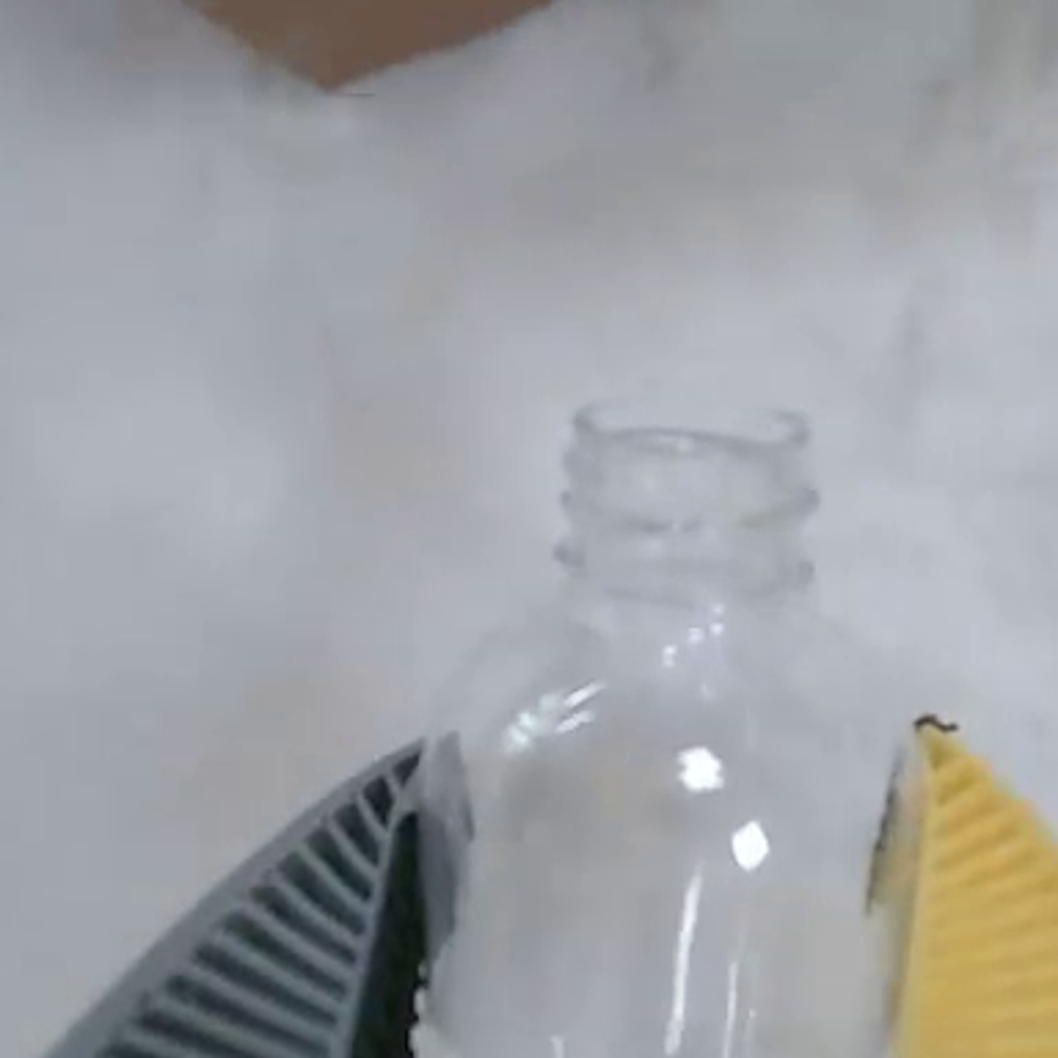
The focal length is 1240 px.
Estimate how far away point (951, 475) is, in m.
0.15
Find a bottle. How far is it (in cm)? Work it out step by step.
Position in the image: (574, 924)
Opposite edges: (423, 813), (874, 839)
Apparent span = √((874 − 423)² + (839 − 813)²) = 452 px
True span ≈ 4.1 cm
Distance = focal length × true span / apparent span = 1240 × 4.1 / 452 = 11.2 cm
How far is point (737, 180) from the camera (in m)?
0.15
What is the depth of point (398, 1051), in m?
0.10
